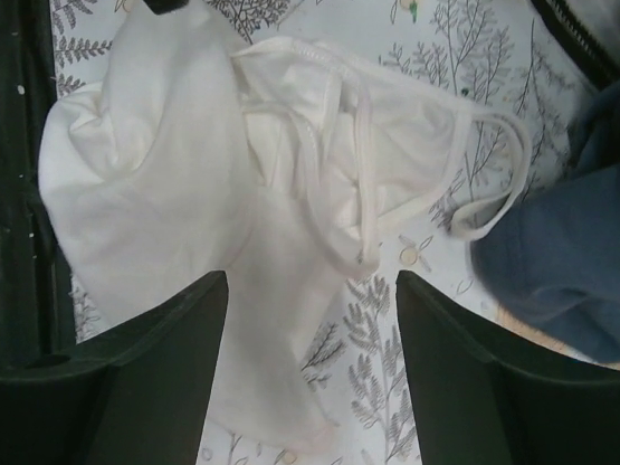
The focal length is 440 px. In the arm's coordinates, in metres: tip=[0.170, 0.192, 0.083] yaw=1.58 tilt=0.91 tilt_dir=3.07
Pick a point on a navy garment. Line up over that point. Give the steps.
Navy garment: at (575, 259)
Spot straight below the gripper: (298, 269)
Error right in the image: about 0.122 m
Error up in the image: about 0.005 m
Image right, in the arm's axes = (cos(yaw), sin(yaw)) = (cos(1.58), sin(1.58)) = (-0.009, 1.000)
Image up, in the arm's axes = (-sin(yaw), cos(yaw)) = (-1.000, -0.009)
Move = error right * image right + error up * image up = 0.122 * (-0.009, 1.000) + 0.005 * (-1.000, -0.009) = (-0.006, 0.122) m
Goal = tip + move = (0.170, 0.192) + (-0.006, 0.122) = (0.164, 0.314) m
Length of the move = sqrt((-0.006)^2 + 0.122^2) = 0.122 m
Lined up to begin with (within 0.02 m)? 0.122 >= 0.02, so no
